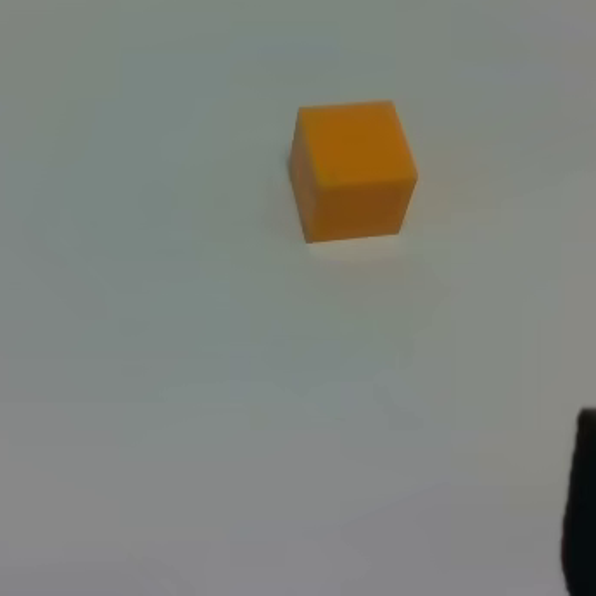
Query: What's the depth to the orange block at column 355, row 173?
Result: roughly 39.3 cm
Query: Give the lateral move that would center the gripper on the orange block at column 355, row 173.
Result: right 4.2 cm
